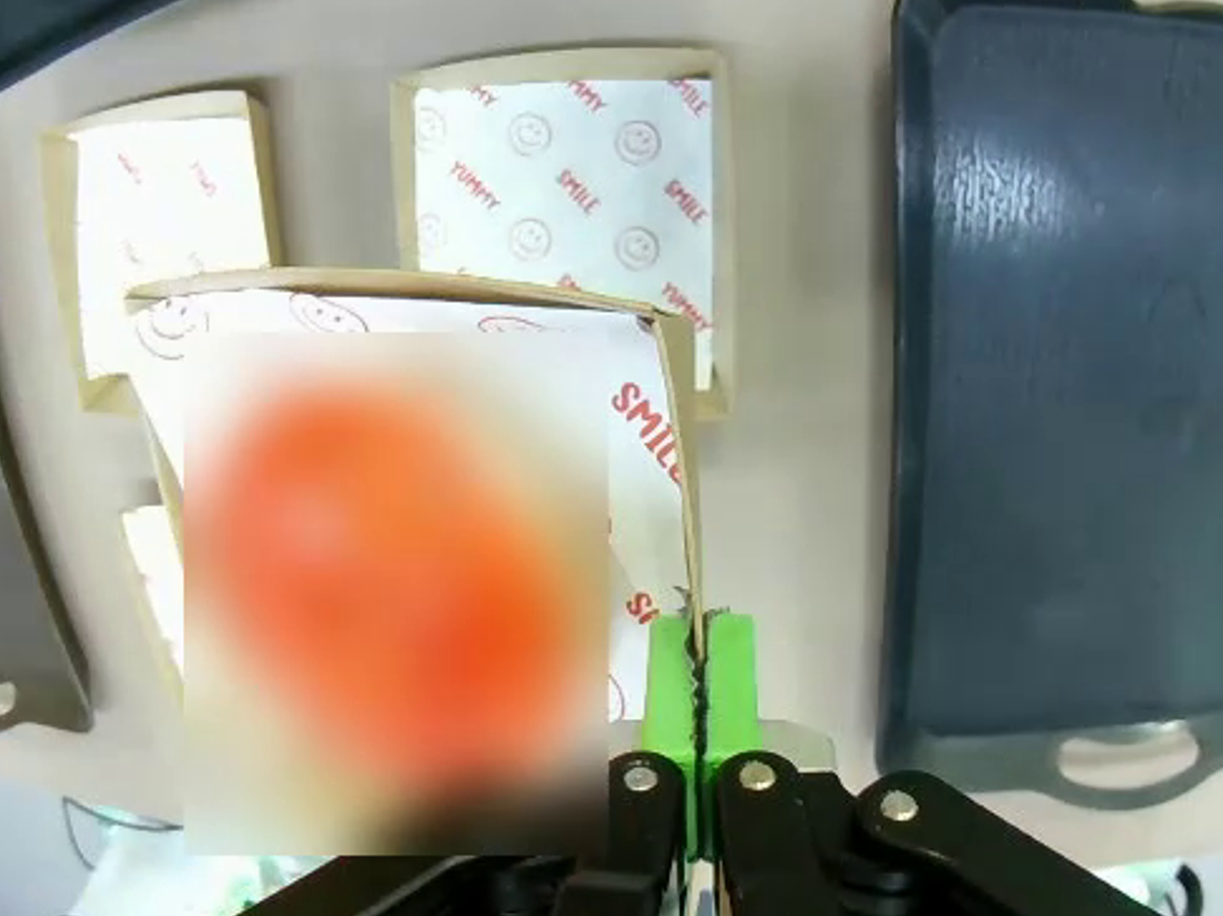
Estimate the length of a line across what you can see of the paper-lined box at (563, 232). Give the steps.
Actual size ≈ 14.1 cm
Endpoints: (401, 232), (728, 232)
Size in pixels = 728 − 401 = 327 px
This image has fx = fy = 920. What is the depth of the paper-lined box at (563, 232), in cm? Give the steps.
Distance from the camera = focal length × actual size / size in pixels = 920 × 14.1 / 327 = 39.7 cm
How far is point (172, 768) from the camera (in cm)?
52.4
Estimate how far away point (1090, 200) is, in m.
0.34
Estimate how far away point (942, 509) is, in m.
0.40
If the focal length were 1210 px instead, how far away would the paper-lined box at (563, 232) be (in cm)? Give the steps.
Distance from the camera = focal length × actual size / size in pixels = 1210 × 14.1 / 327 = 52.2 cm
